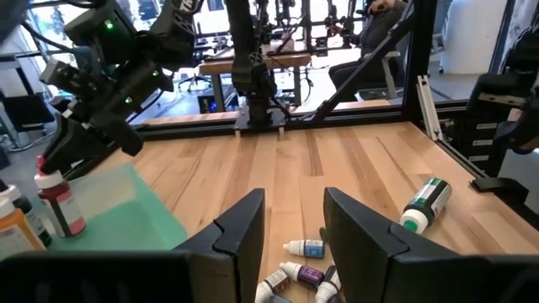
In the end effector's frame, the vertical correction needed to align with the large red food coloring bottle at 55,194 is 11.8 centimetres down.
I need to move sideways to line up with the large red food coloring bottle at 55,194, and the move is 30.0 centimetres left.
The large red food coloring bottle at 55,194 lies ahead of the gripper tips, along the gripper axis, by 22.4 centimetres.
